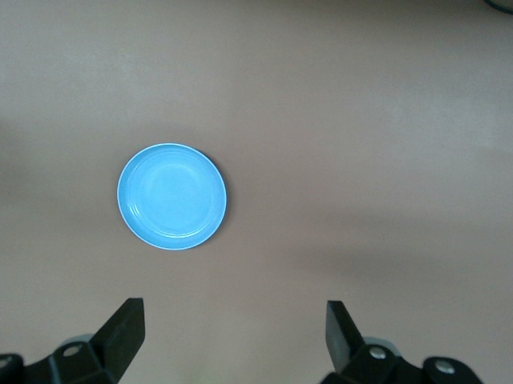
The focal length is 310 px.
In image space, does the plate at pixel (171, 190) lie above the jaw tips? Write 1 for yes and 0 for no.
1.
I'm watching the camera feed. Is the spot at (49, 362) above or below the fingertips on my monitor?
Below.
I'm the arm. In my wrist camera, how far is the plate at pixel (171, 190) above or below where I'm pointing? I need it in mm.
18 millimeters up.
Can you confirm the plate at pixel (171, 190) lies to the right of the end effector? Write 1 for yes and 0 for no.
0
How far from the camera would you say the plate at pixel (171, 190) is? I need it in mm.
574 millimeters.
